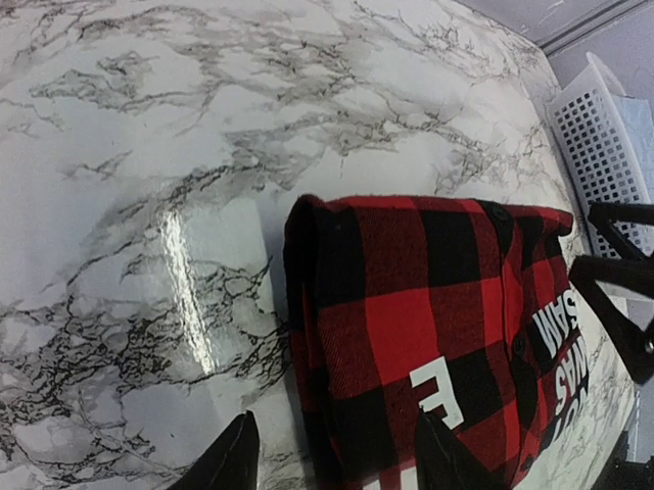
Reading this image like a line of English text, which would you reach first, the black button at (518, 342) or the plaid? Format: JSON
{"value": "the plaid"}
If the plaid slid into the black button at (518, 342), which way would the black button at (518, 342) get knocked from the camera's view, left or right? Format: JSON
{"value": "right"}
